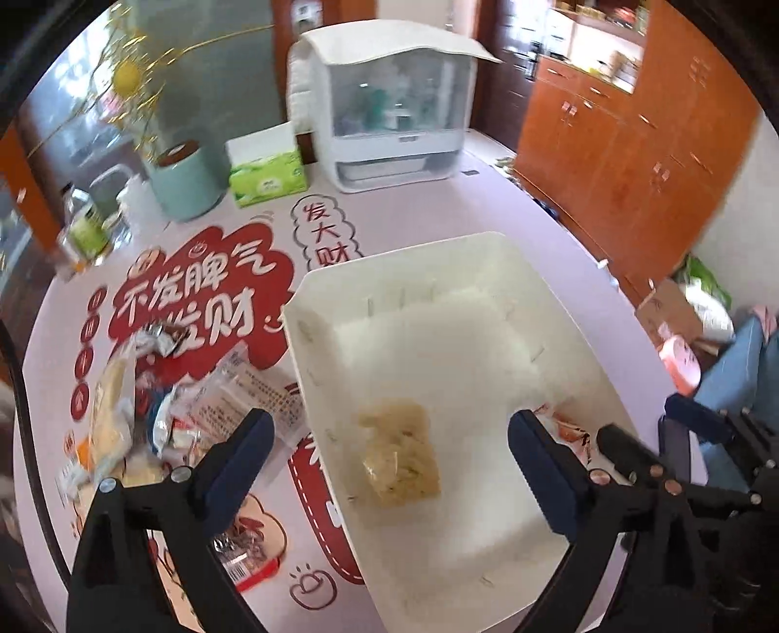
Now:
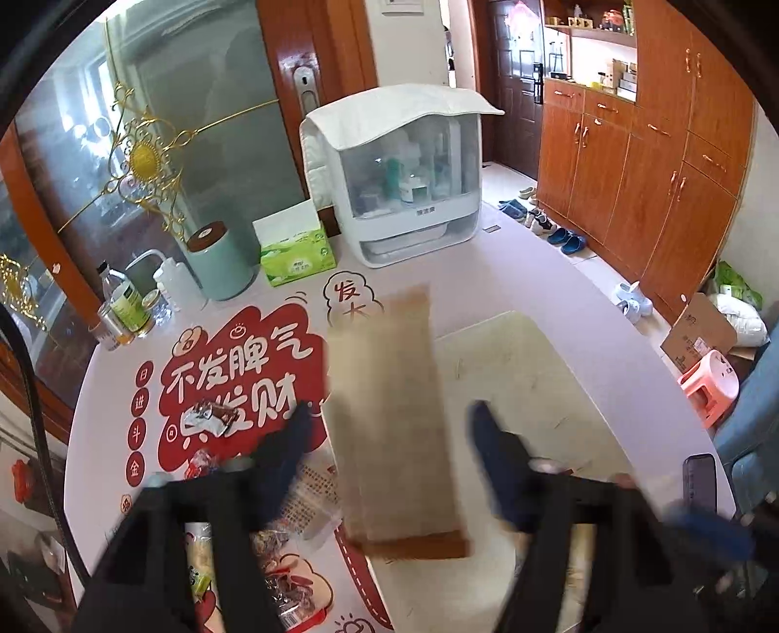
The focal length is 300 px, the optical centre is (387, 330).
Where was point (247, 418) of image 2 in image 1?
[199, 334]
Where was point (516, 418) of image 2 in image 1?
[491, 346]
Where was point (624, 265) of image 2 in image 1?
[595, 243]
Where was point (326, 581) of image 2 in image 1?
[279, 524]
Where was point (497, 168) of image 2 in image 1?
[477, 135]
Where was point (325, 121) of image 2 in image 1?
[320, 39]
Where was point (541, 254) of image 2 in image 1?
[519, 201]
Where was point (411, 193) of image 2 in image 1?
[395, 121]
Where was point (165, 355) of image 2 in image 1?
[120, 278]
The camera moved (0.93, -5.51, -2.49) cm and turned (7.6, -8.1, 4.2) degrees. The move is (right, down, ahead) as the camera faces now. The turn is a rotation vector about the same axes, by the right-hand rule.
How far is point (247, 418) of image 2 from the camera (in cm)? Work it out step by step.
Match in image 1: (199, 334)
Lens distortion: too large to triangulate
Estimated depth ~ 36.8 cm
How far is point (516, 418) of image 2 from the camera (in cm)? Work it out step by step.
Match in image 1: (491, 346)
Lens distortion: too large to triangulate
Estimated depth ~ 31.9 cm
